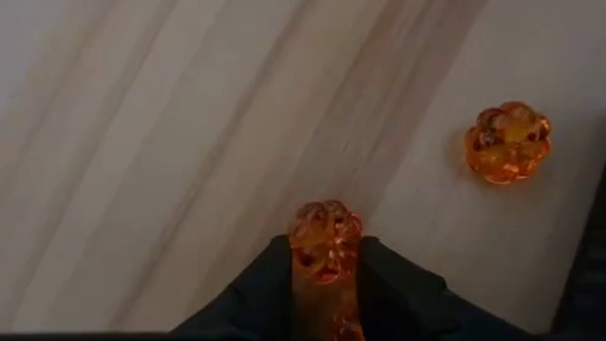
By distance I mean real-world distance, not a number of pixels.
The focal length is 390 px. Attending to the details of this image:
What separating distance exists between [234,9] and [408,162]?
74 mm

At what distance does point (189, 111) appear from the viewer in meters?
0.123

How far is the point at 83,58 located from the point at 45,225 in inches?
2.14

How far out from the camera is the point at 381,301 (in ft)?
0.273

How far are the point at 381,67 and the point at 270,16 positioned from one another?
0.039 meters

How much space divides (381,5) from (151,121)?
8.2cm

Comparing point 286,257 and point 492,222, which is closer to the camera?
point 286,257

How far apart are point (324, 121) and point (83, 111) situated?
77 millimetres

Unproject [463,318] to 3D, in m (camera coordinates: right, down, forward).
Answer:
(0.026, 0.024, 0.062)

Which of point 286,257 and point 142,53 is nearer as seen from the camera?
point 286,257

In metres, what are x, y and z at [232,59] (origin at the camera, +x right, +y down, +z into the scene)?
(-0.022, -0.035, 0.125)

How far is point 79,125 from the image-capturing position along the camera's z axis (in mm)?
122

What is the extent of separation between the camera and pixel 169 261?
117 millimetres

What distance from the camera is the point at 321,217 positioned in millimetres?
106

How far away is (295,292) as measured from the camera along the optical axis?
0.108 m

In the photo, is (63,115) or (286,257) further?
(63,115)

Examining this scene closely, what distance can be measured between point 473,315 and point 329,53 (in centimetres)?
8.9

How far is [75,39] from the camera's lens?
0.126m

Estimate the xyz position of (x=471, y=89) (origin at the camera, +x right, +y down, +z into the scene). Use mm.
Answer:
(52, -25, 123)

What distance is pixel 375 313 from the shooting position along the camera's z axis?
8.7 centimetres

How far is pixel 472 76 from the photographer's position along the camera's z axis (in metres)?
0.124
